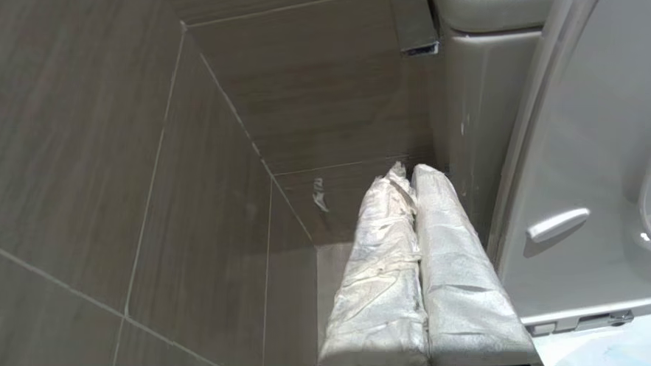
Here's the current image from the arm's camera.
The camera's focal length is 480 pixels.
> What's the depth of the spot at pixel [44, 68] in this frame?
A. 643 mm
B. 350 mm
B. 350 mm
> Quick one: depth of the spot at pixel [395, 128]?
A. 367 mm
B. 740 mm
B. 740 mm
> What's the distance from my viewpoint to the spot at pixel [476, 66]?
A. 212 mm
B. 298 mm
B. 298 mm
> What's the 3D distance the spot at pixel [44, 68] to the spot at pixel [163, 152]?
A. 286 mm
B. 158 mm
B. 158 mm
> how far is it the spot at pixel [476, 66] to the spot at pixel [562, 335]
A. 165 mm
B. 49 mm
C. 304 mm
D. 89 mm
C. 304 mm
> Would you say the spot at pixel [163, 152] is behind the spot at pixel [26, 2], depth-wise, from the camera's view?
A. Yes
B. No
A. Yes
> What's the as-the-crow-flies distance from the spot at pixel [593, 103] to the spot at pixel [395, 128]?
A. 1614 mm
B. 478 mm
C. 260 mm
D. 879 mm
B. 478 mm
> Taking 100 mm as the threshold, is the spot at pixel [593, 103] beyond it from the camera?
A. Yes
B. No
A. Yes
